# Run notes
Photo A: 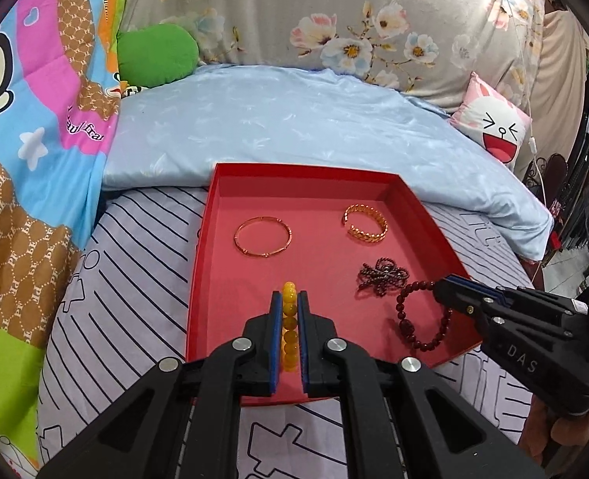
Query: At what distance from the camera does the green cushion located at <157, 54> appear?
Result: roughly 51.4 cm
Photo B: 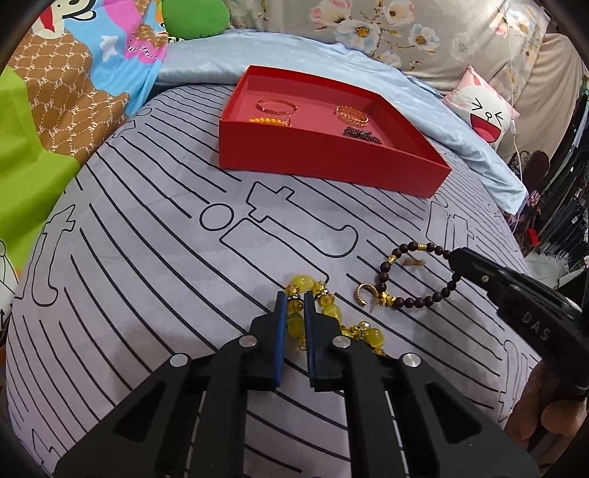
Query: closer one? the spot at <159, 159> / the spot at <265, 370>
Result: the spot at <265, 370>
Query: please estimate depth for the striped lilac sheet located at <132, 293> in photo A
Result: roughly 18.0 cm
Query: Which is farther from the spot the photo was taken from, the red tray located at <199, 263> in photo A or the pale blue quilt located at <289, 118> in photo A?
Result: the pale blue quilt
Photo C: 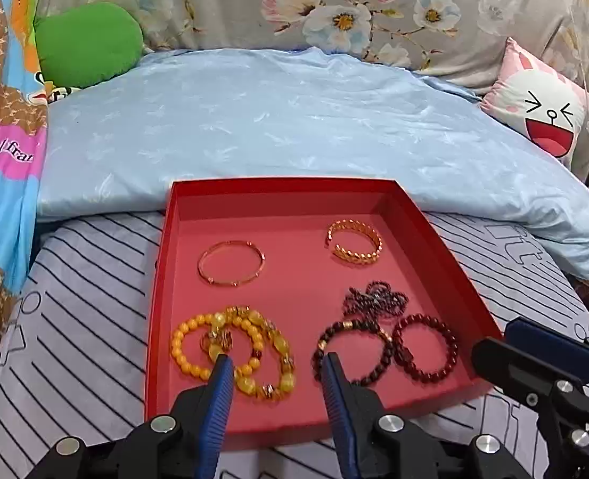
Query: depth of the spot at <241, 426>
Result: roughly 18.1 cm
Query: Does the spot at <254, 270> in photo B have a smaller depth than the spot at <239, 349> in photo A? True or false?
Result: false
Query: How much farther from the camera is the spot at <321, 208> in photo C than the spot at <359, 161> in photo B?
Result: 16.7 cm
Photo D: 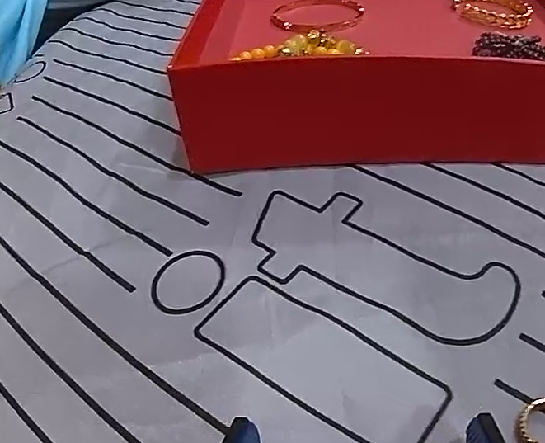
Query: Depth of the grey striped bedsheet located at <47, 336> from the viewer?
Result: roughly 15.8 cm
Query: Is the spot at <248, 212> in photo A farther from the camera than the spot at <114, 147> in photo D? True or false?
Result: true
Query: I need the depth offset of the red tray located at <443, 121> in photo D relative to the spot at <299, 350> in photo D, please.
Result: roughly 3.8 cm
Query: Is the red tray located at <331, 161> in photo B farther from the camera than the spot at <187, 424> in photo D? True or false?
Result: true
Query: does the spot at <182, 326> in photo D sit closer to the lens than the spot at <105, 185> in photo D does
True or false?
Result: true
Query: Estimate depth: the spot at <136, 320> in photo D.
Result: roughly 15.9 cm
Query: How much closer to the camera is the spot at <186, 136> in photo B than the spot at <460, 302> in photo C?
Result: 3.7 cm
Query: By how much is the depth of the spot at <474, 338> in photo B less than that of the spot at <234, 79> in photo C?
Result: 53.0 cm
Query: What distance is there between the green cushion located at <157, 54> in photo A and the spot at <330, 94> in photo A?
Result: roughly 60.1 cm
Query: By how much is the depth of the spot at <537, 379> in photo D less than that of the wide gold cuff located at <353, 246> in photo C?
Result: 20.1 cm
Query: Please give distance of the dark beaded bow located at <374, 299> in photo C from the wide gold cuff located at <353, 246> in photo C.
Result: roughly 7.8 cm
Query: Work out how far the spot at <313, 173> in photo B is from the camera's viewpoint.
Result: roughly 20.2 cm
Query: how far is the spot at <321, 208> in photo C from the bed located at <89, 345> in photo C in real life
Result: roughly 26.6 cm
